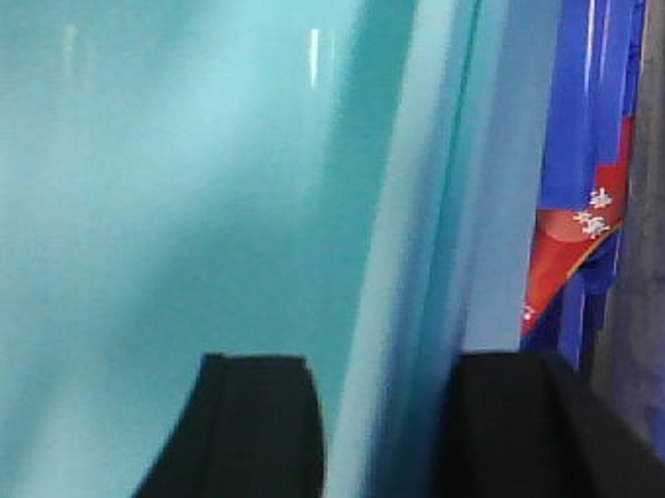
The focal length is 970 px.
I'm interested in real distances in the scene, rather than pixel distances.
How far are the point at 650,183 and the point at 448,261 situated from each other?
32.8cm

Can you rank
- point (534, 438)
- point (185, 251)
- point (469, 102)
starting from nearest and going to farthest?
1. point (534, 438)
2. point (469, 102)
3. point (185, 251)

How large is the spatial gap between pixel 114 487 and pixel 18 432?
26mm

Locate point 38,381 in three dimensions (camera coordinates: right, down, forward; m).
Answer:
(-0.068, 0.030, 0.235)

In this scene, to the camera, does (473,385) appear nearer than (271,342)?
Yes

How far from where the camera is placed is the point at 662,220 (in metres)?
0.407

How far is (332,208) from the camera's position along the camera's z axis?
23.6cm

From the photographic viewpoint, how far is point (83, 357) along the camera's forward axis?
0.232 meters

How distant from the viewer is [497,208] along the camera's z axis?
0.157 m

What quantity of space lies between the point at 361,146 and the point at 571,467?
6.12 inches

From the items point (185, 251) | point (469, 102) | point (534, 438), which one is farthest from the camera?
point (185, 251)

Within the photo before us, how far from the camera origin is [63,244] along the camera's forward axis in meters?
0.234

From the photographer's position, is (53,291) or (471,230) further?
(53,291)

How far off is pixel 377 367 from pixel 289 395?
0.049 ft

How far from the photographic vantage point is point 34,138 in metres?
0.234

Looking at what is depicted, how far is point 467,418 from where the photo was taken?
0.102 m

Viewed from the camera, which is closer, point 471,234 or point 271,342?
point 471,234

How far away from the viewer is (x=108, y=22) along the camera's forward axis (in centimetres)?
22.9

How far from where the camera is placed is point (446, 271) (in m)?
0.118

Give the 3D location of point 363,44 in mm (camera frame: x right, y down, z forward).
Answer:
(8, -50, 234)

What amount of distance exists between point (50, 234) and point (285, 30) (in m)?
0.074

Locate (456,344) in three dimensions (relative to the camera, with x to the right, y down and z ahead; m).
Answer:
(0.015, 0.011, 0.118)

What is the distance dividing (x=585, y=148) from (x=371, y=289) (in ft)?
1.016
